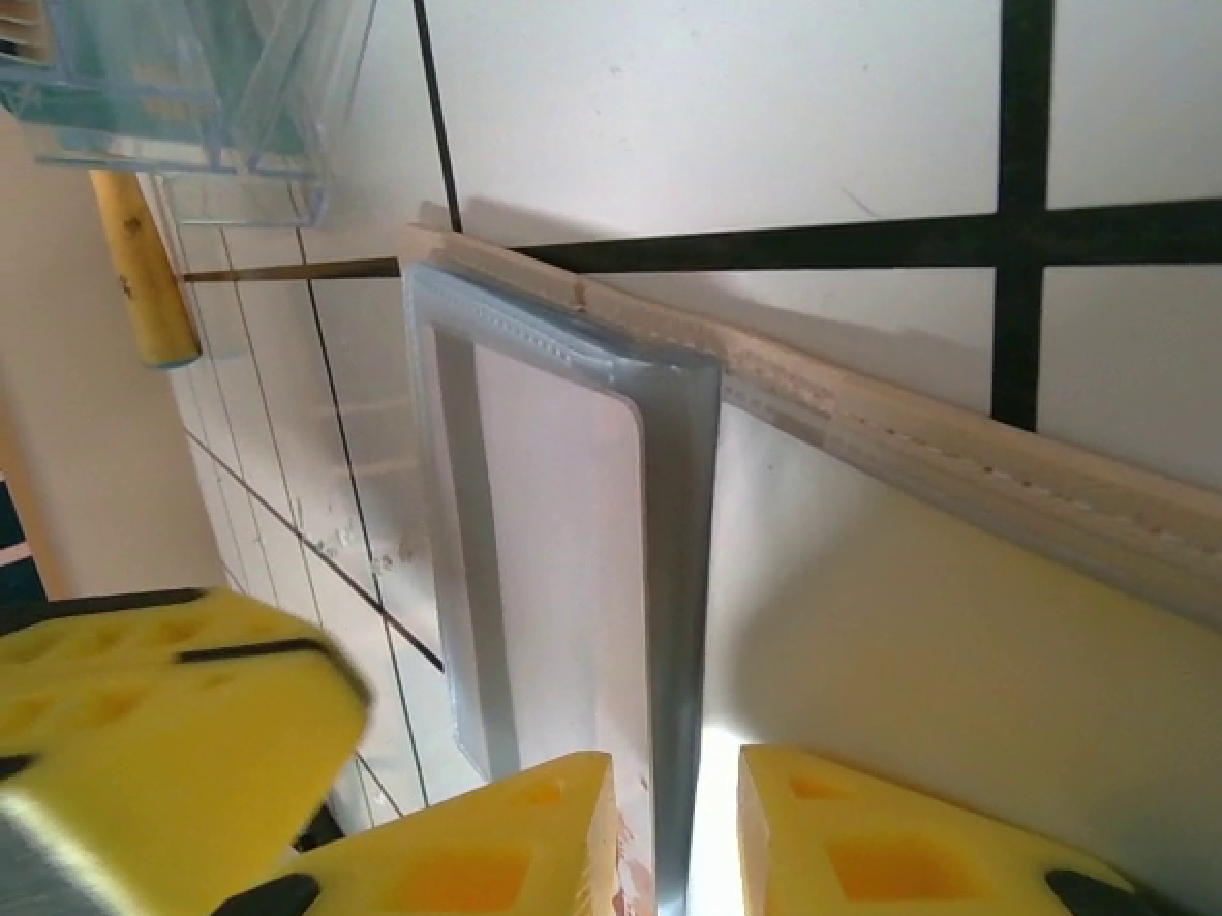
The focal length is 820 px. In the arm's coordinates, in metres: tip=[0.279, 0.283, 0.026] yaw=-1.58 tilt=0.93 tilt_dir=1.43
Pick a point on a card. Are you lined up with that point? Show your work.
Card: at (559, 567)
Spot straight below the gripper: (774, 740)
Gap right in the image ≈ -0.035 m
Gap up in the image ≈ 0.013 m
Image right, in the arm's axes = (cos(yaw), sin(yaw)) = (cos(-1.58), sin(-1.58)) = (-0.009, -1.000)
Image up, in the arm's axes = (-sin(yaw), cos(yaw)) = (1.000, -0.009)
Move = gap right * image right + gap up * image up = -0.035 * (-0.009, -1.000) + 0.013 * (1.000, -0.009) = (0.013, 0.035) m
Goal = tip + move = (0.279, 0.283) + (0.013, 0.035) = (0.292, 0.318) m
Length of the move = sqrt(0.013^2 + 0.035^2) = 0.037 m
Lined up (within 0.02 m)? 0.037 >= 0.02, so no
